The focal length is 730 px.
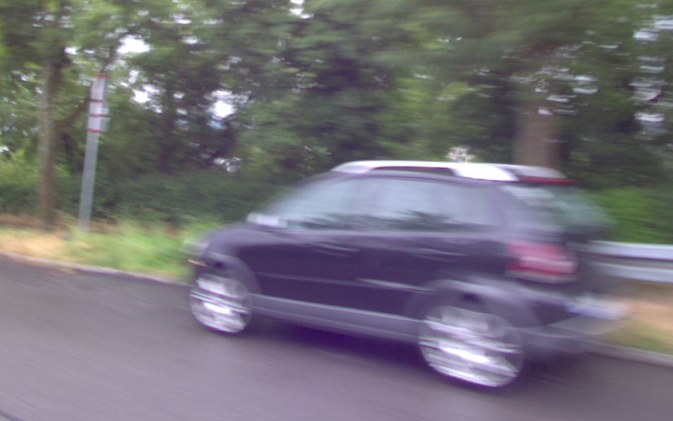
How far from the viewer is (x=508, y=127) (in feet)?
38.2

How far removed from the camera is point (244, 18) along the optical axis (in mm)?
14016

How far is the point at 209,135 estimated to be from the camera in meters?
16.9

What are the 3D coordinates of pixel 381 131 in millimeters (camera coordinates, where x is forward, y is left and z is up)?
(13652, -814, 1443)

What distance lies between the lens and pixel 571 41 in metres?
7.30

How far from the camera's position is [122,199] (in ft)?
60.3

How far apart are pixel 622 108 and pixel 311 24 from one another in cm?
530

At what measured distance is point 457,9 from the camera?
779 centimetres

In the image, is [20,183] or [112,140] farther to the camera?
[20,183]

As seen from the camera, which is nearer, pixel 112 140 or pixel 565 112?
pixel 565 112

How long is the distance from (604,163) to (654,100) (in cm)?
140

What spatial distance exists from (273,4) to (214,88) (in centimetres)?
379

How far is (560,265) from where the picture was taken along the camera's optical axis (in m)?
5.01

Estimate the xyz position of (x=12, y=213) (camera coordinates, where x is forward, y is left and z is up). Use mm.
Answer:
(20468, 9285, -78)

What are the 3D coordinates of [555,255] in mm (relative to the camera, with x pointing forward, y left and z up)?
(4922, -1412, -270)

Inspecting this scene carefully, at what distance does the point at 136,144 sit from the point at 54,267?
778 cm

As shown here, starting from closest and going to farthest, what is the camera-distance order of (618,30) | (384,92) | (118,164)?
1. (618,30)
2. (384,92)
3. (118,164)

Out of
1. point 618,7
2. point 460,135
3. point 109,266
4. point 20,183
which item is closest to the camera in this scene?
point 618,7

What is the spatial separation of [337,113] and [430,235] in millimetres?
8018

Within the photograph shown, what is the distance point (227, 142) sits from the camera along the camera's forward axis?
61.3ft

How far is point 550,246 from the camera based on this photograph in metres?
4.96

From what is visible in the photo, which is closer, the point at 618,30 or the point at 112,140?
the point at 618,30

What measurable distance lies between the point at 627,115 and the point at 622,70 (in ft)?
6.65
